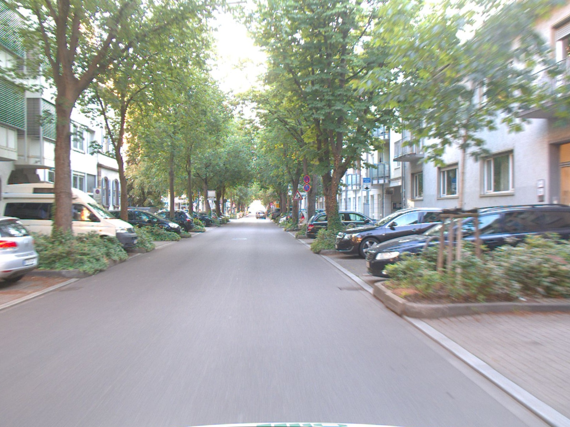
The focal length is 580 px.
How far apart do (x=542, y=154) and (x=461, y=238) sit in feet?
33.5

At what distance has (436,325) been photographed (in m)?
7.77

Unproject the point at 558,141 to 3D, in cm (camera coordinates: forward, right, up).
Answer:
(1739, 817, 206)

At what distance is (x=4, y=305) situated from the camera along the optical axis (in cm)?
986

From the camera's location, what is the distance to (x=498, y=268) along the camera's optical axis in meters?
8.68

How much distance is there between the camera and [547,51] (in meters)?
8.24

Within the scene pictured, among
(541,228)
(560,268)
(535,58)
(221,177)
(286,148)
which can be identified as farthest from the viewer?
(221,177)

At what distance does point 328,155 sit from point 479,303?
14.1m

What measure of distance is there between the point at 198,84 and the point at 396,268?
16.2 m

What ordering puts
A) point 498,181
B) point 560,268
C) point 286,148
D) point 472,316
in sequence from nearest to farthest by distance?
point 472,316 < point 560,268 < point 498,181 < point 286,148

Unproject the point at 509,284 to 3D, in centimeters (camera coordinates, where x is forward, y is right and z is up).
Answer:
(894, 346, -105)

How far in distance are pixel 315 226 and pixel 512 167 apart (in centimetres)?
938

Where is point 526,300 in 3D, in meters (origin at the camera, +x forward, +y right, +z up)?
(8.59, 3.56, -1.23)

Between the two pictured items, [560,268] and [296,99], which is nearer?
[560,268]

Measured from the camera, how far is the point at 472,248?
10.6 metres

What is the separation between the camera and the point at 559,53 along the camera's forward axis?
8.91 m

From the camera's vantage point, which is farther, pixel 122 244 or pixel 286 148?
pixel 286 148

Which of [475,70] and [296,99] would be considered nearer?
[475,70]

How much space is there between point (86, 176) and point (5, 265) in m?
26.2

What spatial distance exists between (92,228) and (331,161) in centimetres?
939

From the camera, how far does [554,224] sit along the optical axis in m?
11.8

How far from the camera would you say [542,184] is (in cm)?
1819

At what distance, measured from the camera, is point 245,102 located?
30.5m
